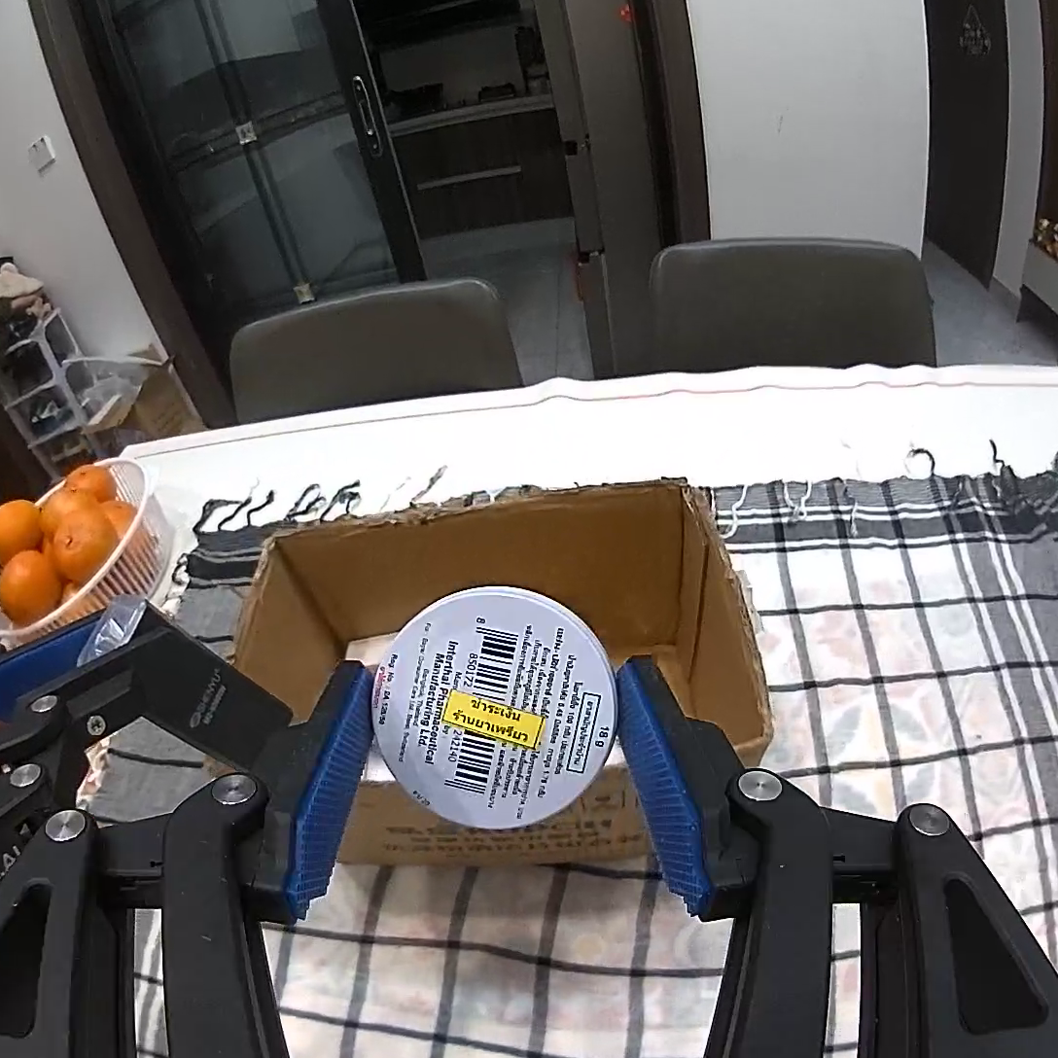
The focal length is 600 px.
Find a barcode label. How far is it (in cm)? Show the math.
Position in the image: (496, 653)
Edges: (486, 697), (499, 630)
Size in pixels = sqrt((499 - 486)^2 + (697 - 630)^2) = 68 px
True size: about 1.3 cm
Distance = focal length * true size / size in pixels = 600 * 1.3 / 68 = 11.5 cm
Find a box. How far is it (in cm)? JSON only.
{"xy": [637, 561], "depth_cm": 32.7}
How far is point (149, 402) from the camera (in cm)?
156.9
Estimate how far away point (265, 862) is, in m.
0.063
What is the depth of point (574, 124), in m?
1.291
